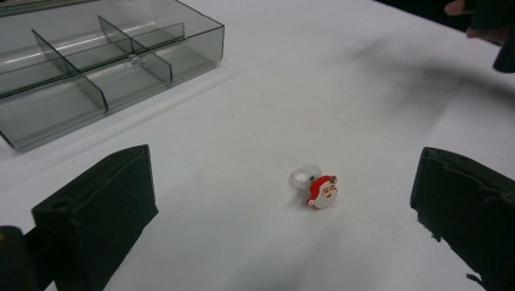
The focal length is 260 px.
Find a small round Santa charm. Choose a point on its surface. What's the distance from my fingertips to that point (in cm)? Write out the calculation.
Where the fingertips would meet: pixel (280, 163), depth ≈ 11.4 cm
Small round Santa charm: pixel (313, 183), depth ≈ 16.1 cm
Ahead = object depth - fingertip depth = 16.1 - 11.4 = 4.7 cm
Right of the fingertips ≈ 2.5 cm
Down from the fingertips ≈ 1.6 cm
Straight-line distance = sqrt(ahead^2 + right^2 + down^2) = sqrt(4.7^2 + 2.5^2 + 1.6^2) = 5.6 cm
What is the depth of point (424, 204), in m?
0.082
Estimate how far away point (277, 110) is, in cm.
23.9
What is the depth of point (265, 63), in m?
0.292
